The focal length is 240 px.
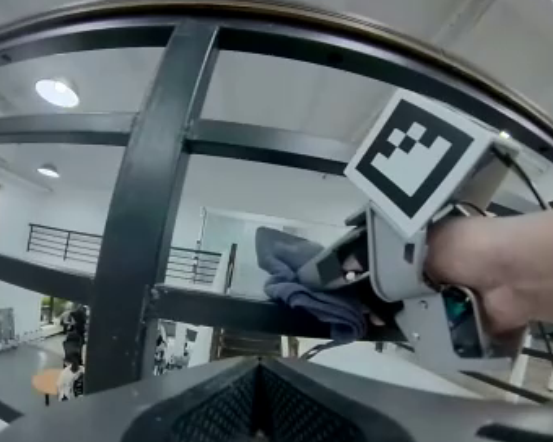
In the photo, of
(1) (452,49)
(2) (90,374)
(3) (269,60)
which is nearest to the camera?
(2) (90,374)

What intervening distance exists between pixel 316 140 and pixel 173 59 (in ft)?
0.62

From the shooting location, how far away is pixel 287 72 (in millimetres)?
3543

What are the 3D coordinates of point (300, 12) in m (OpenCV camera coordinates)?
(0.035, -0.275, 0.272)

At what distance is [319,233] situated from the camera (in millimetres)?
7094

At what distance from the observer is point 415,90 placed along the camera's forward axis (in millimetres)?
335

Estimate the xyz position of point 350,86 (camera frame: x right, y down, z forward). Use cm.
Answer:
(120.4, -215.8, 366.5)

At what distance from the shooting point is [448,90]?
1.044 ft

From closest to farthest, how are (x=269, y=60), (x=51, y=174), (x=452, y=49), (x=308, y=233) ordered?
1. (x=452, y=49)
2. (x=269, y=60)
3. (x=51, y=174)
4. (x=308, y=233)

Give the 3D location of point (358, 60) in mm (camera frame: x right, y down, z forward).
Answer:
(116, -223, 305)

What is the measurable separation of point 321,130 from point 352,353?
14.121 ft

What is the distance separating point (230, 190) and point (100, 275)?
6.48m

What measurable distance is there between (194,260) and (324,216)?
3.75m

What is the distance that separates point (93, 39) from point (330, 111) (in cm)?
460.9

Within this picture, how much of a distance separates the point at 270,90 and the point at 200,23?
13.882 ft

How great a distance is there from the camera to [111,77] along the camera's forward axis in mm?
3434

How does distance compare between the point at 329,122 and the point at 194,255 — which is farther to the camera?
the point at 194,255

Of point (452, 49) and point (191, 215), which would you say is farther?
point (191, 215)

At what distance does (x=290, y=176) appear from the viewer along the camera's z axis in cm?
671.2

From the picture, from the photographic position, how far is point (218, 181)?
6.47 m

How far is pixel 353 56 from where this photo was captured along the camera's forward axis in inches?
11.73

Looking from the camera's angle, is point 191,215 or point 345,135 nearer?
point 345,135

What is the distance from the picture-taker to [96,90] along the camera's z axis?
365.4 cm
